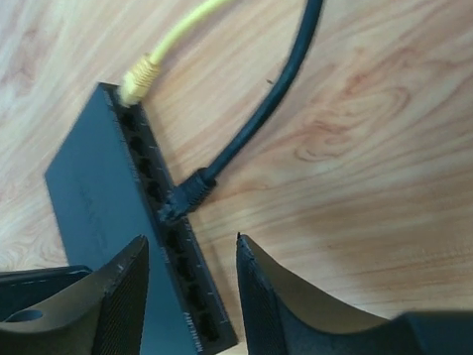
gap fingertips the black plug near (183,199):
0.04 metres
